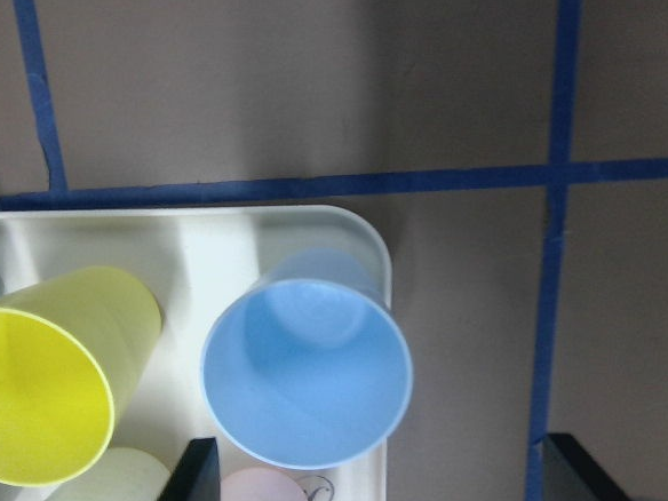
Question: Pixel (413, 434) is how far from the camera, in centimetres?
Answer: 29.1 cm or so.

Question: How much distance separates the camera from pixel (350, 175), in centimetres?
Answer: The depth is 25.3 cm.

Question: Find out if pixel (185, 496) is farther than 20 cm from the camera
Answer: no

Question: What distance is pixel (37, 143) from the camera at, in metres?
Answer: I'd say 0.253 m.

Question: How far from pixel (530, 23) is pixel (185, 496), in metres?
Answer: 0.225 m

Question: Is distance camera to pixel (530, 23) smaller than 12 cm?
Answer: no

